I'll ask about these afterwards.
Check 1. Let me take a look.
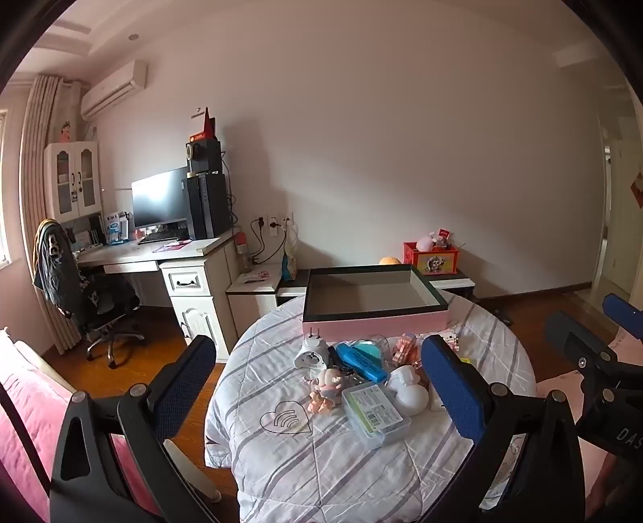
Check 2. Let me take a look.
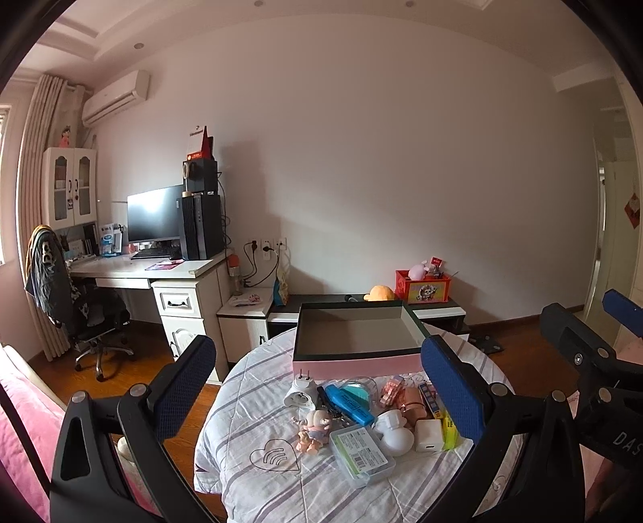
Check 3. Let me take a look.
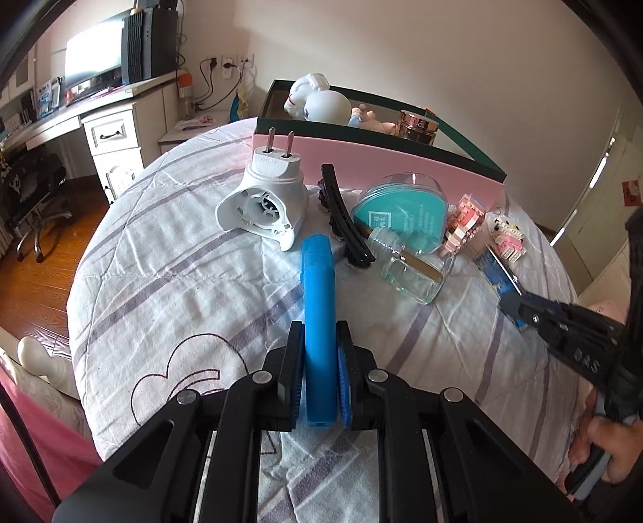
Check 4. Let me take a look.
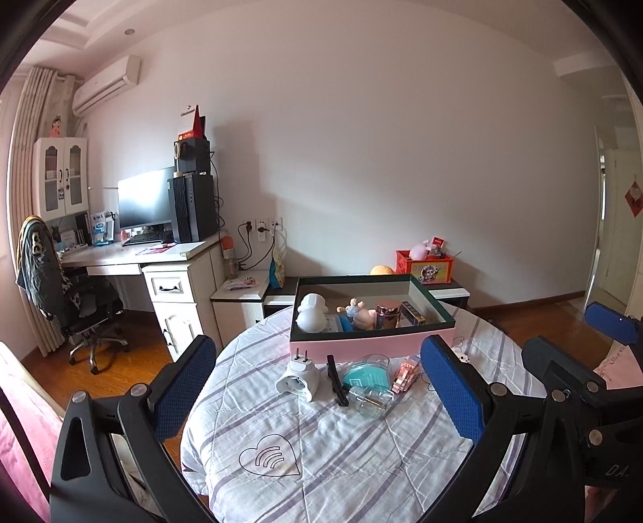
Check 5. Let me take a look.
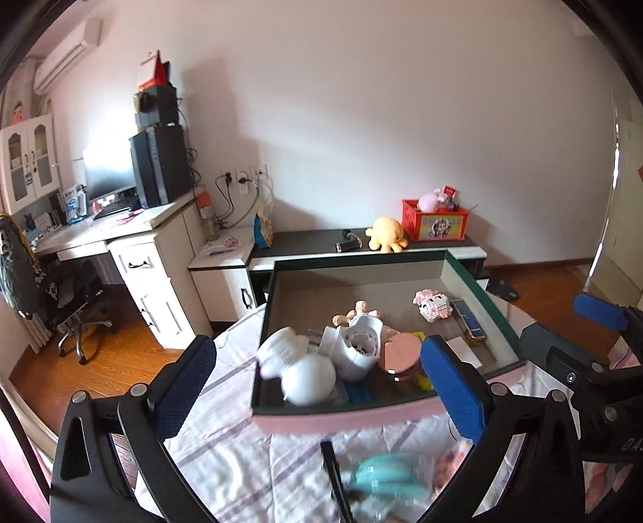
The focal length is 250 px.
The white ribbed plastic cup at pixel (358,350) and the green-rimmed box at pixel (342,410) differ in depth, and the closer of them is the green-rimmed box.
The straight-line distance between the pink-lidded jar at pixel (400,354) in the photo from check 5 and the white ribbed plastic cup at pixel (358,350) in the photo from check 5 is 1.5in.
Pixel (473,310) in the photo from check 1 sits 18.7in from the camera.
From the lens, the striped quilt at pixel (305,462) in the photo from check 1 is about 8.2in away.
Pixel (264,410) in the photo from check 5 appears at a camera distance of 6.5in.
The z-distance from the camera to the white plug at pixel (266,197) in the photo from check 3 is 5.6in.
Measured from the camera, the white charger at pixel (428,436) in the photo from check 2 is 10.0in away.
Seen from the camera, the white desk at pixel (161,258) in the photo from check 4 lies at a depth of 39.3in.
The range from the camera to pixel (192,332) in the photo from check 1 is 48.9in.
